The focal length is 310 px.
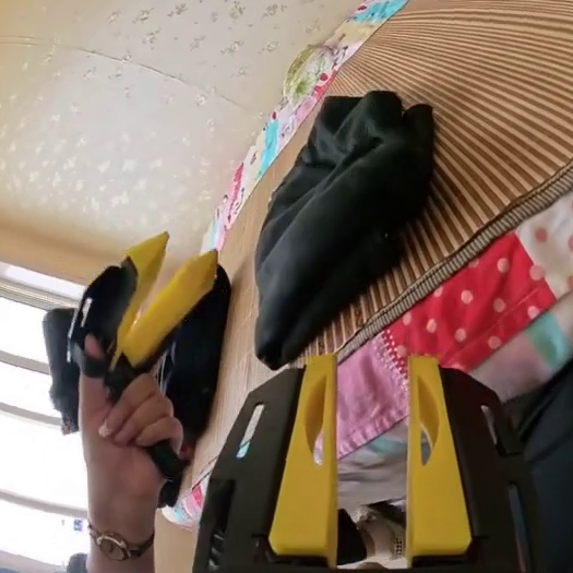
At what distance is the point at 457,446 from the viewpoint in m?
0.06

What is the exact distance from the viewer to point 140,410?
212 mm

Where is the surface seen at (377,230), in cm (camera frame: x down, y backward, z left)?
(-4.4, -22.9, -6.7)

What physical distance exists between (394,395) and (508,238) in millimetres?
125

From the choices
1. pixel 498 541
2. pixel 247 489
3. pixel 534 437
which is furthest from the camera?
pixel 534 437

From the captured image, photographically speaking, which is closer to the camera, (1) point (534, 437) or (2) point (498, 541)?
(2) point (498, 541)

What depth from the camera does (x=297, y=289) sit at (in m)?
0.27

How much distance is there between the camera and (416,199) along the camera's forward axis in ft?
0.73

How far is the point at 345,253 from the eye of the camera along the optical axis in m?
0.24

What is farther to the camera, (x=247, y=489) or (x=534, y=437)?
(x=534, y=437)

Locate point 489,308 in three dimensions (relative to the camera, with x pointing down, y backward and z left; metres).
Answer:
(0.008, -0.151, -0.115)

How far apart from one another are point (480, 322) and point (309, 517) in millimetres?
151

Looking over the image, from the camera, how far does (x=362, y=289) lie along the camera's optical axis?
0.825 ft

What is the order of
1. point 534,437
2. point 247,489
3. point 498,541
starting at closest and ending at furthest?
point 498,541, point 247,489, point 534,437

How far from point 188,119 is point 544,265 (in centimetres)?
179.0

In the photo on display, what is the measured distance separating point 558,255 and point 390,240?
0.12m

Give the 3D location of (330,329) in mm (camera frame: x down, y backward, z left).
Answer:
(38, -277, -39)

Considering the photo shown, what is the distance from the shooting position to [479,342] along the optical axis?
15.3cm

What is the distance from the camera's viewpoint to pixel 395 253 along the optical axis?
227mm

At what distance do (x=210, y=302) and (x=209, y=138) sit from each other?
48.86 inches

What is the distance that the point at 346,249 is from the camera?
0.24m

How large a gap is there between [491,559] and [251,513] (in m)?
0.06
